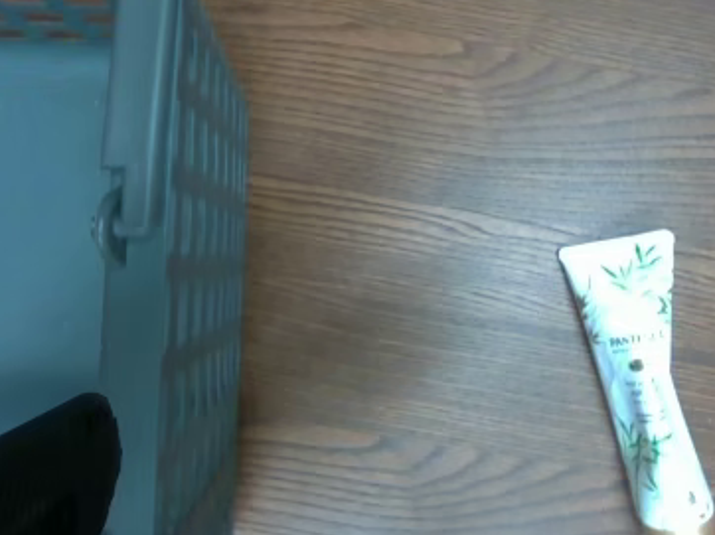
<question>Work out how far left or right the tube is from the claw. In millimeters, please. Roughly is fine.</question>
<answer>119 right</answer>
<question>Report the distance the tube lies ahead of the fingertips along the gripper's heading. In millimeters, please. Roughly is fine. Digits only.</question>
<answer>300</answer>
